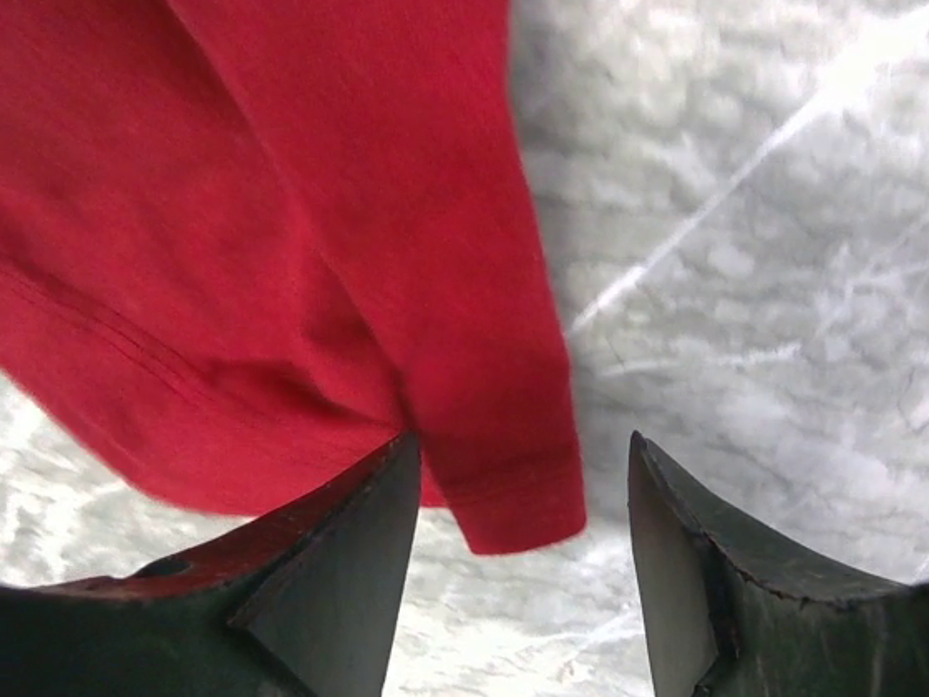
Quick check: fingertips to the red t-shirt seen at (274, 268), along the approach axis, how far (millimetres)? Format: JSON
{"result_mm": 30}
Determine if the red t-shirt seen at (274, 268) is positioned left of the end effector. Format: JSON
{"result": true}
